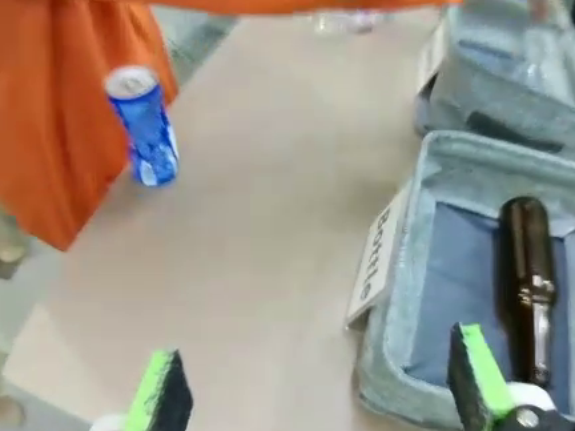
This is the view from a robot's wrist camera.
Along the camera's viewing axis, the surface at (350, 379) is 38.6 centimetres out.
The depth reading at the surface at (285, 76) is 65.2 centimetres.
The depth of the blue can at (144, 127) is 45.1 centimetres.
